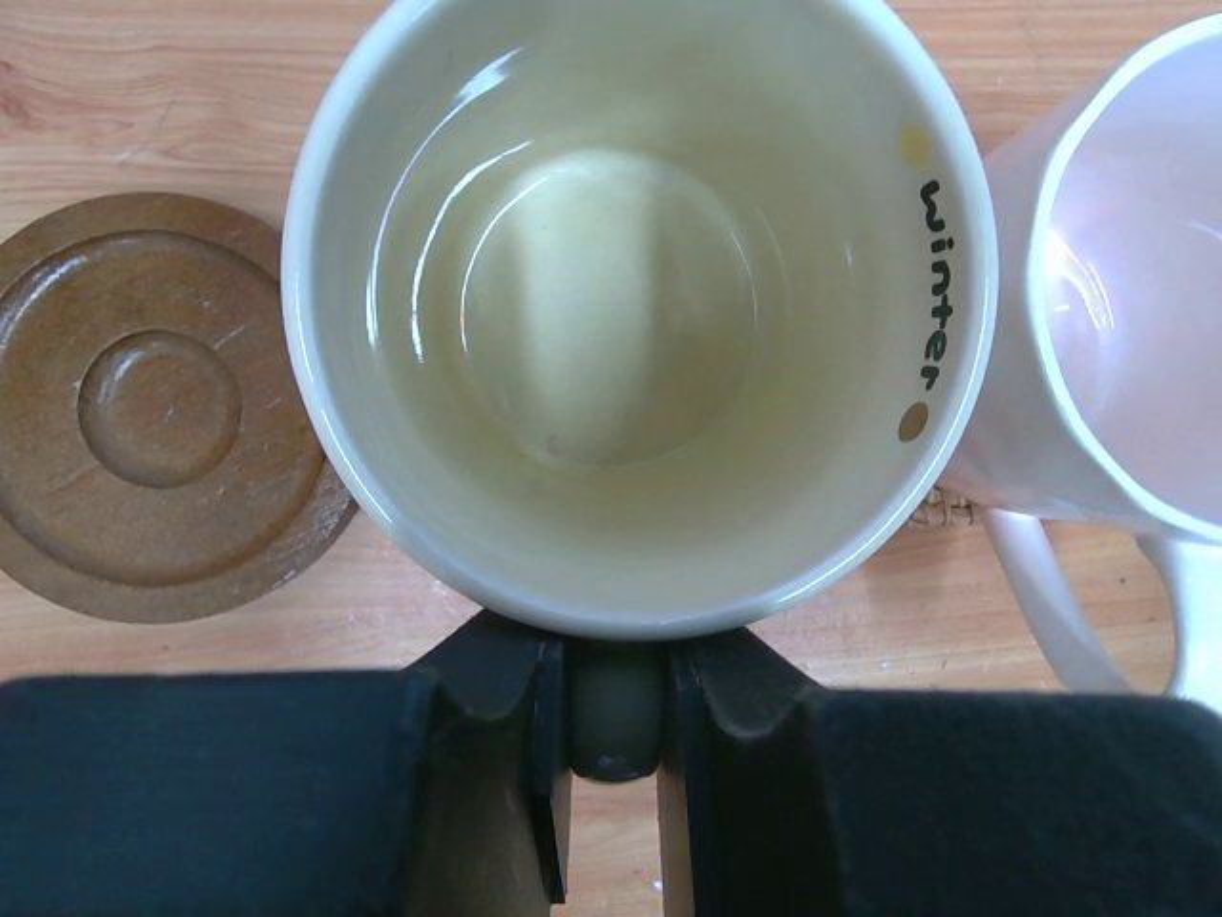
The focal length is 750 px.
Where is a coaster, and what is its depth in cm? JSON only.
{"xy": [172, 488], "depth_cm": 19.1}
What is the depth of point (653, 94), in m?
0.117
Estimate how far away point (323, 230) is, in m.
0.088
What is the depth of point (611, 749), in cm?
9.6
